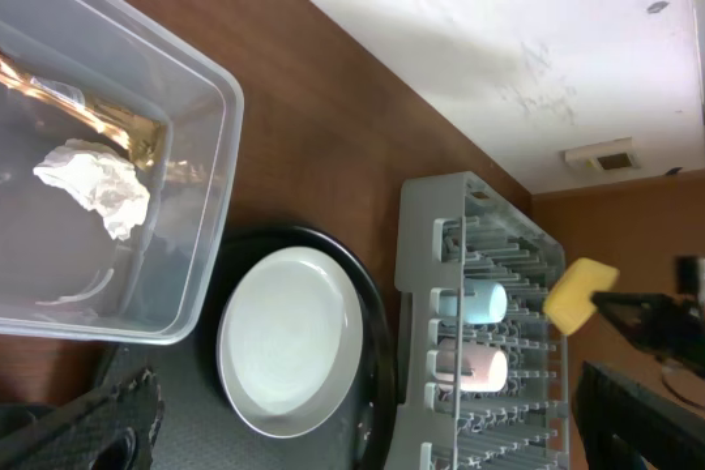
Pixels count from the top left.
how far left-right is the gold foil wrapper @ (136,132) relative to the hand
Measure in meters. Answer in a sentence.
It comes to 0.174 meters to the left.

how far left-right is the plate @ (293,327) relative to the hand
Measure in meters. Answer in a sentence.
It comes to 0.082 meters to the left.

how far ahead along the gripper direction is the plate @ (293,327)
Measure in meters. Tell me briefly.
About 0.289 meters.

Robot, how far up or down in your own frame do you need to shift to line up with the gold foil wrapper @ (136,132)? Measure in meters. Tell me briefly.
Estimate: 0.003 meters up.

Depth reading at the gold foil wrapper @ (136,132)? Measure in meters. Answer in a sentence.
It's 0.314 meters away.

